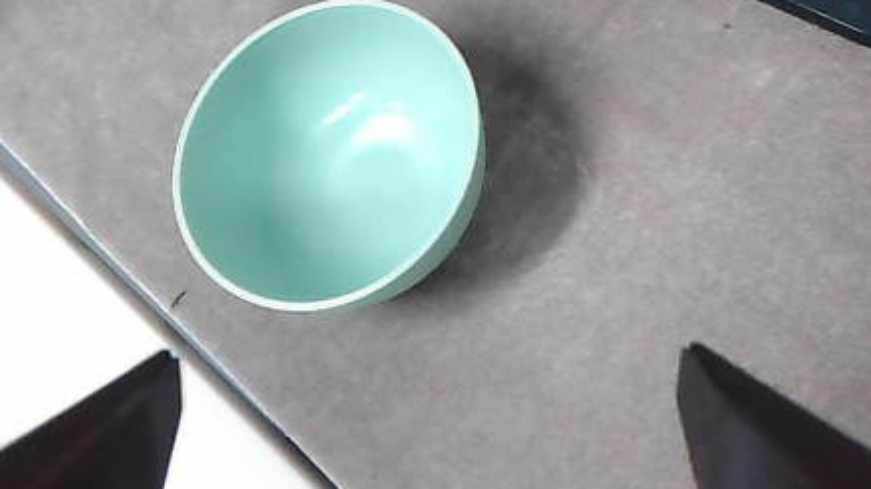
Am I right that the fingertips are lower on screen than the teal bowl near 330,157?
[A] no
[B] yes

B

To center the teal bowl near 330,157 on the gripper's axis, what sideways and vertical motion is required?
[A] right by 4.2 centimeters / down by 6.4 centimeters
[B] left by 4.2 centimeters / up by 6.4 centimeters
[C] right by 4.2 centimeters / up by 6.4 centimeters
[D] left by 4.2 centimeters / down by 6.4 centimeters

D

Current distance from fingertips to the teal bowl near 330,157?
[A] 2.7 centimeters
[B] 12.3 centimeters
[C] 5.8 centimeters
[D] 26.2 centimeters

D

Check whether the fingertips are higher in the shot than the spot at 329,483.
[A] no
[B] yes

B

